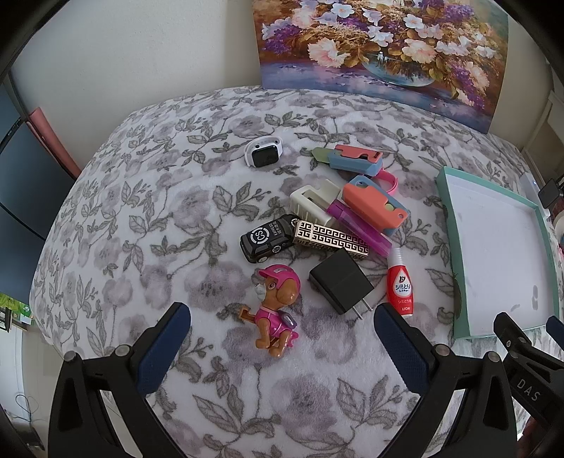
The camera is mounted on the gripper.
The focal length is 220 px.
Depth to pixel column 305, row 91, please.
About 39.9 centimetres

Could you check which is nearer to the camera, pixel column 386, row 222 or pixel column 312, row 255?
Pixel column 386, row 222

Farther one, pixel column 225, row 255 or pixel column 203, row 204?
Pixel column 203, row 204

